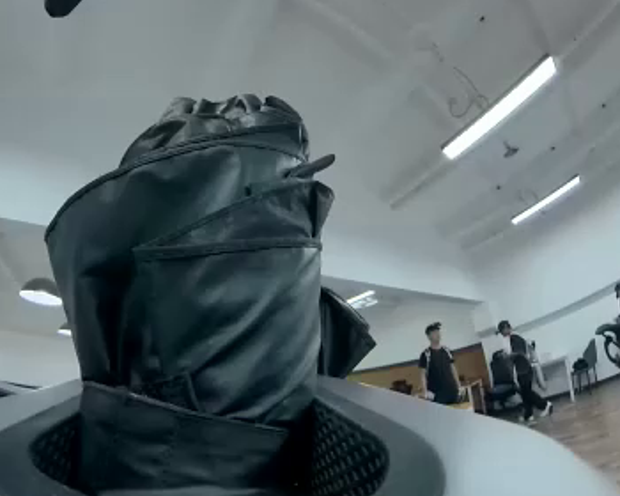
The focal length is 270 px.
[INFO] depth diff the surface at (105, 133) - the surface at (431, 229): -3.26 m
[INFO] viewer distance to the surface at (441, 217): 4.67 m
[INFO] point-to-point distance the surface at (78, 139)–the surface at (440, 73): 3.35 m
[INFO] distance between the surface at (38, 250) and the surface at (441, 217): 7.15 m
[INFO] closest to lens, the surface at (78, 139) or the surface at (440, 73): The surface at (78, 139)
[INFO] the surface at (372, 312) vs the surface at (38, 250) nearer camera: The surface at (38, 250)
